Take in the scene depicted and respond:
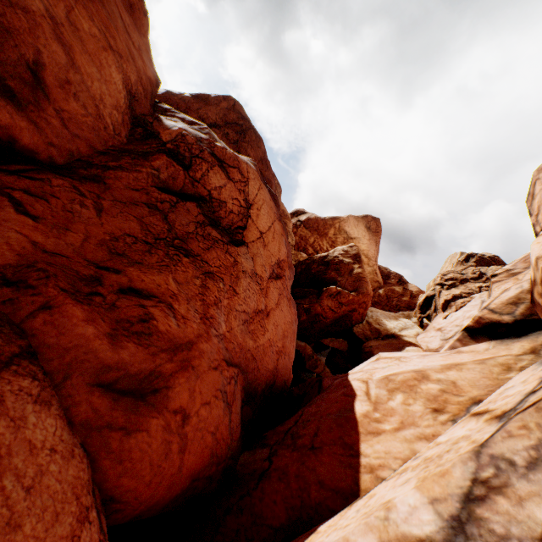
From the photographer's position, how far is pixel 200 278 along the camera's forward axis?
9281 mm

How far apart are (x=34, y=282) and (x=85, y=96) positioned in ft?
27.2

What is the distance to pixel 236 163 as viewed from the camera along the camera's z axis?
1497 cm

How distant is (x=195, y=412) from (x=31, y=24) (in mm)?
13082

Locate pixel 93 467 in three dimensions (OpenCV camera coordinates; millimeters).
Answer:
(-3179, 3513, 4855)

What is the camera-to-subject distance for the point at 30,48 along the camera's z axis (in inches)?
338

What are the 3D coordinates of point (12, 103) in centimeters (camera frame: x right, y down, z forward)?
(-760, -491, 796)

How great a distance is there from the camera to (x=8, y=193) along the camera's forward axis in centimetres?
675

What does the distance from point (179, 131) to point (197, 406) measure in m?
12.7

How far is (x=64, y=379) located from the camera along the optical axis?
16.3 feet

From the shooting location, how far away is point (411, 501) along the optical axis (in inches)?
145

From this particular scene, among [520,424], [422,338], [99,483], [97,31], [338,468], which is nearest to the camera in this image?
[520,424]

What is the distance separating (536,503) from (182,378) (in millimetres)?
6041

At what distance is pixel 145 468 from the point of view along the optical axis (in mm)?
5316

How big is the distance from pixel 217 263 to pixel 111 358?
5591 millimetres

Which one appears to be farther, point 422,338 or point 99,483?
point 422,338

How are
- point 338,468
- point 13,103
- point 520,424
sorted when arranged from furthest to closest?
point 13,103 > point 338,468 > point 520,424

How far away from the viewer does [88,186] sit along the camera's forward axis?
355 inches

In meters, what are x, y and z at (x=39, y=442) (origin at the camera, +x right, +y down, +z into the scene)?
(-3.57, 2.64, 4.18)

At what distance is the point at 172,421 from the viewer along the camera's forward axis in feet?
19.5

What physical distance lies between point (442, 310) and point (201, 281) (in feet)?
96.4

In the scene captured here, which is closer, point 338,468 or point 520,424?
point 520,424
